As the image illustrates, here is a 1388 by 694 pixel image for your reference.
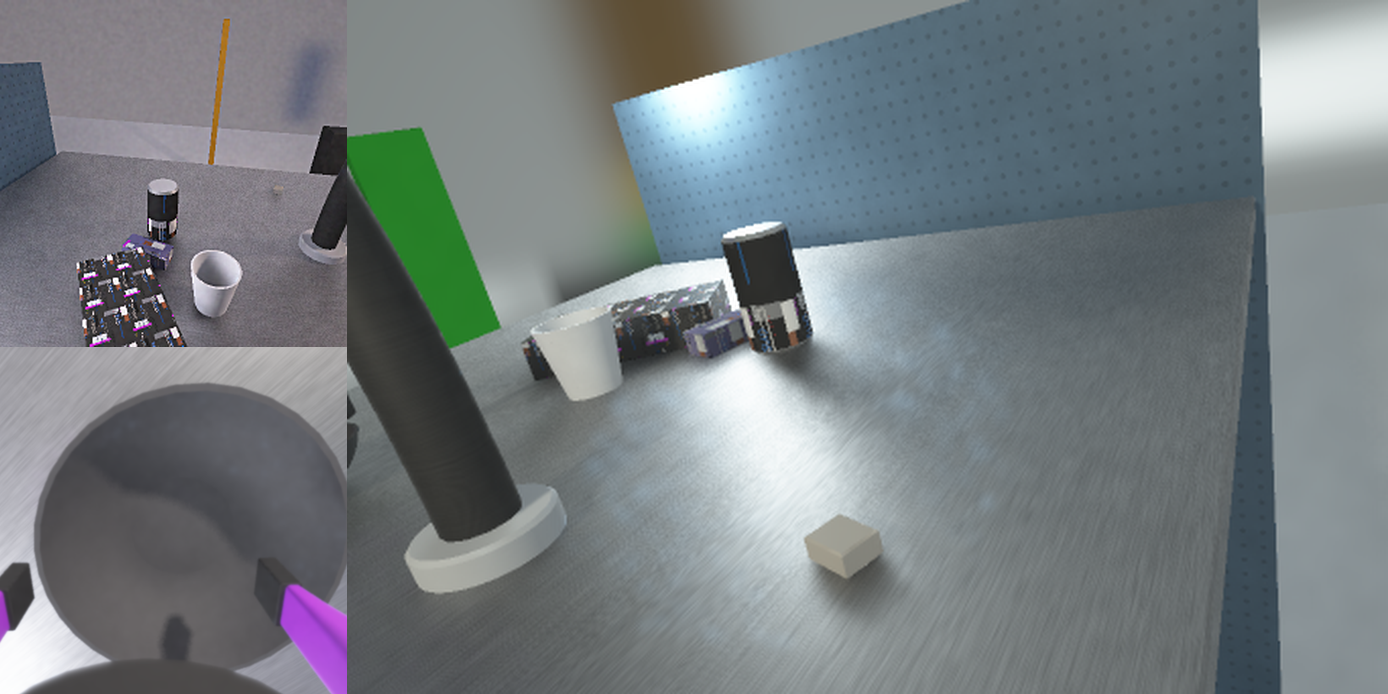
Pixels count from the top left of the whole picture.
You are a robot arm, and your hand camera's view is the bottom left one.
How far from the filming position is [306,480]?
15.6cm

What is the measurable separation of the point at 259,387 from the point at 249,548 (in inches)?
3.65

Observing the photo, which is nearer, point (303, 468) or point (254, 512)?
point (303, 468)

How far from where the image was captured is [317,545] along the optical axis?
0.165 metres

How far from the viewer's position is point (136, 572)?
0.190 m

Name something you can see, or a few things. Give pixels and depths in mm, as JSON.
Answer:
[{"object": "bowl", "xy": [188, 524], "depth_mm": 184}]

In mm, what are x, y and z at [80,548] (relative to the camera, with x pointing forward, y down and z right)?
(166, 16, -54)

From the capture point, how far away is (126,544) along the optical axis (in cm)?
18.4

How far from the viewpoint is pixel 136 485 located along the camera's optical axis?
17.3 cm

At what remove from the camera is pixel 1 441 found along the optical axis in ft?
0.531

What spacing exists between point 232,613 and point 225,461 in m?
0.093

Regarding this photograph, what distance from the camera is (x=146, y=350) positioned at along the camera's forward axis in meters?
0.156

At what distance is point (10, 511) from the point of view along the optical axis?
0.574 feet

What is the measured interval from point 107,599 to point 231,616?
0.256 feet

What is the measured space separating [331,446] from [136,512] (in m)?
0.119

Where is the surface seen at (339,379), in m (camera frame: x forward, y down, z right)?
(0.171, -0.076, 0.089)
